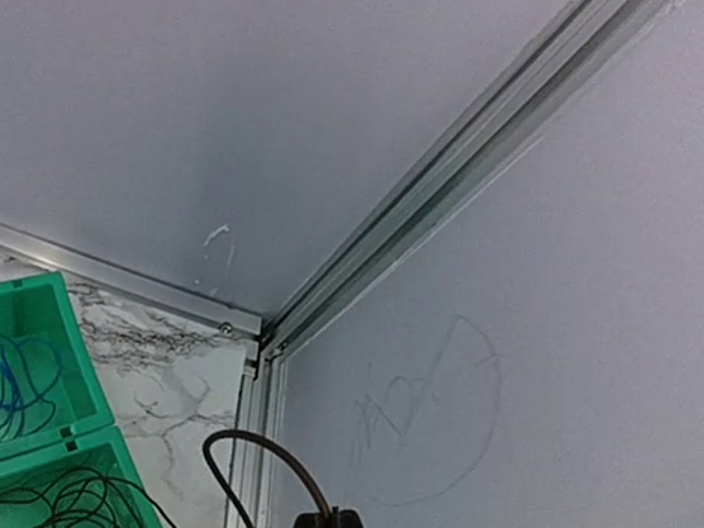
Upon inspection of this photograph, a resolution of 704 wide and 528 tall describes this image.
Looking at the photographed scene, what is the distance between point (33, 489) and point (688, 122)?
1.506 feet

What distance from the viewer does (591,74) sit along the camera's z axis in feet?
0.90

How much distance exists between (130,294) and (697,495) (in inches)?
17.50

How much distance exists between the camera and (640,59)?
0.804ft

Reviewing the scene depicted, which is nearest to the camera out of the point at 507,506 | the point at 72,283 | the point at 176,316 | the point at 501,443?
the point at 507,506

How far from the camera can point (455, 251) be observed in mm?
349

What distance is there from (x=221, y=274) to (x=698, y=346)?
1.293 ft

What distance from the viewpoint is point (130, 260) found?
0.45m

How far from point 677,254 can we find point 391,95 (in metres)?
0.20

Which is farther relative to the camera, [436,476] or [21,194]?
[21,194]

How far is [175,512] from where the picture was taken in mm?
358

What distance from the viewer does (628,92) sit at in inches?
9.79

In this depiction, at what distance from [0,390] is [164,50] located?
0.28m

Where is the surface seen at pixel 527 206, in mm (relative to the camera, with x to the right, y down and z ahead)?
(105, -34, 299)

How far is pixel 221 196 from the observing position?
0.39 m

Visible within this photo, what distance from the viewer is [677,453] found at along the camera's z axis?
0.17 meters

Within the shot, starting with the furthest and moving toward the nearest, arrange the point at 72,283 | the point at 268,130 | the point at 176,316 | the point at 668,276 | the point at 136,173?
1. the point at 176,316
2. the point at 72,283
3. the point at 136,173
4. the point at 268,130
5. the point at 668,276

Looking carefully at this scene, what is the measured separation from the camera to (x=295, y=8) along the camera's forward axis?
0.906 feet

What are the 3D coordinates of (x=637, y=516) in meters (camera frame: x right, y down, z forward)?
(0.115, 0.100, 0.170)

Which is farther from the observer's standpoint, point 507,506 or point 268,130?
point 268,130

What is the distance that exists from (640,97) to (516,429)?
18.7cm

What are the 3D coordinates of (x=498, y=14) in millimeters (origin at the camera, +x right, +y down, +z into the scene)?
(89, -149, 278)
